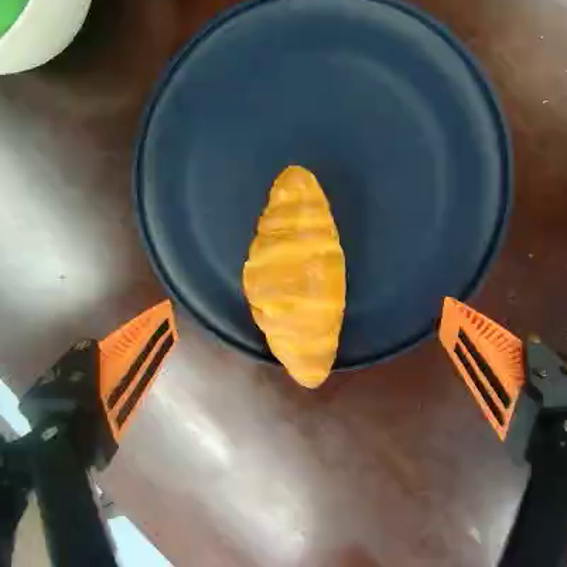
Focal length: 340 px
Prompt: For moving the golden croissant to the round dark plate seen at 337,79, state the direction in the image: up or down.
Response: Up.

Prompt: Does the golden croissant measure over 5 inches across? Return a boolean.
Response: False

